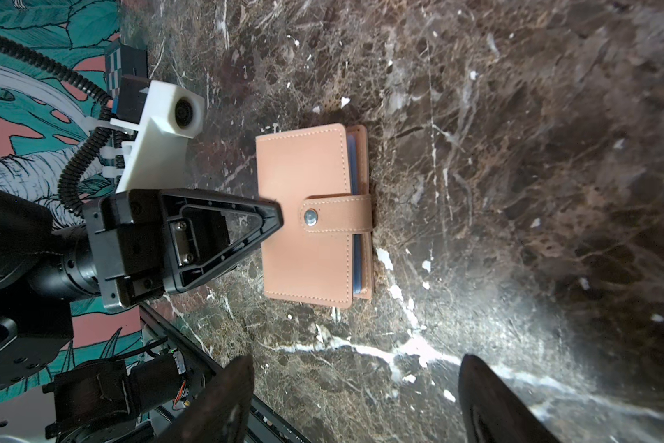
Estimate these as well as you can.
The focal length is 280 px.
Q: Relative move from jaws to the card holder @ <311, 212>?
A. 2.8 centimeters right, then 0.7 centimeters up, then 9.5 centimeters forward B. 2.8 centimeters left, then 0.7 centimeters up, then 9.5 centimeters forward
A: B.
